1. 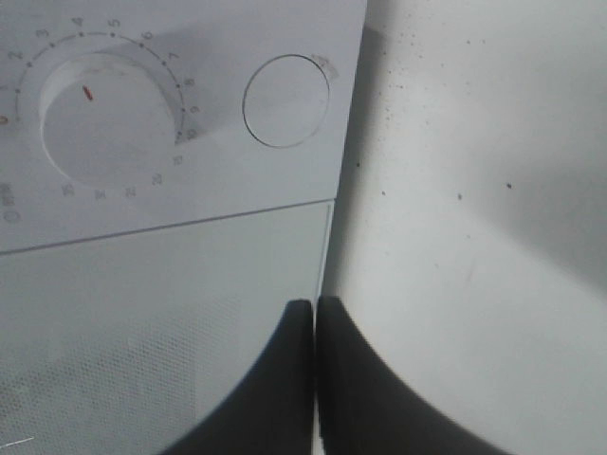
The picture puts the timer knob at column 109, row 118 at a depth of 13.4 cm.
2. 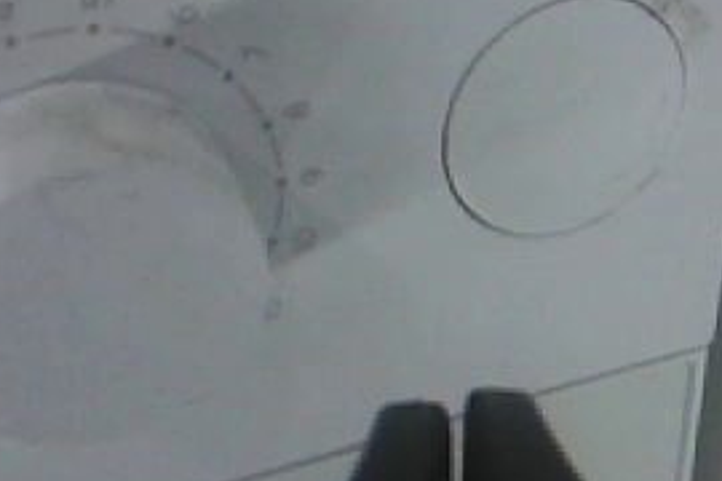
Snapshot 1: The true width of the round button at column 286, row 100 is 3.2 cm.
